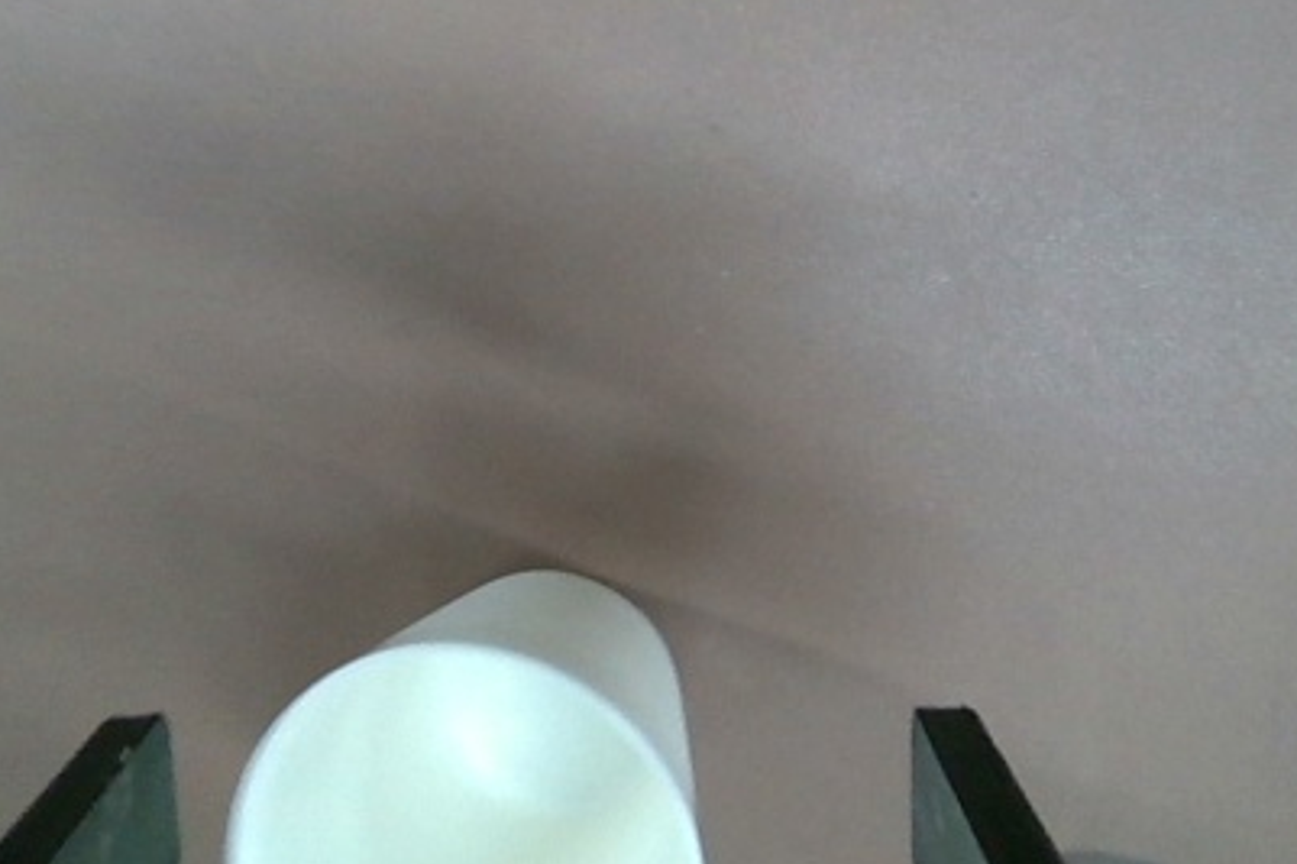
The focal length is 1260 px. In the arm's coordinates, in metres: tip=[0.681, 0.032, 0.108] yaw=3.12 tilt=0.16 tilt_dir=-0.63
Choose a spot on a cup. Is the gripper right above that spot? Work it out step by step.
Cup: pixel (464, 826)
Spot straight below the gripper: (637, 539)
Offset right in the picture: about -0.036 m
Offset up in the picture: about -0.059 m
Picture right, in the arm's axes = (cos(yaw), sin(yaw)) = (cos(3.12), sin(3.12)) = (-1.000, 0.022)
Picture up, in the arm's axes = (-sin(yaw), cos(yaw)) = (-0.022, -1.000)
Move = offset right * picture right + offset up * picture up = -0.036 * (-1.000, 0.022) + (-0.059) * (-0.022, -1.000) = (0.037, 0.058) m
Target = tip + move = (0.681, 0.032) + (0.037, 0.058) = (0.718, 0.090) m
Distance to move = sqrt(0.037^2 + 0.058^2) = 0.069 m
Lined up (within 0.02 m)? 0.069 >= 0.02, so no
